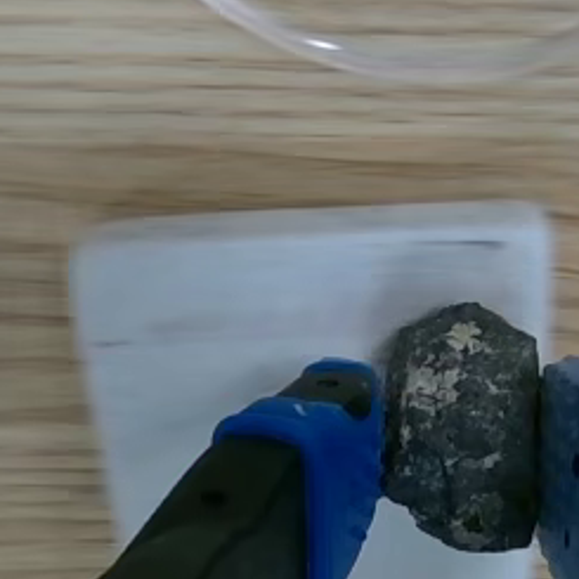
**Question:** So how long's the mineral located at <464, 424>?
**Answer:** About 3.5 cm, I think.

**Question:** is the mineral located at <464, 424> over 1 cm wide
(yes/no)
**Answer:** Yes.

**Question:** What's the depth of the streak plate located at <235, 332> in this frame?
**Answer:** It's 11.7 cm away.

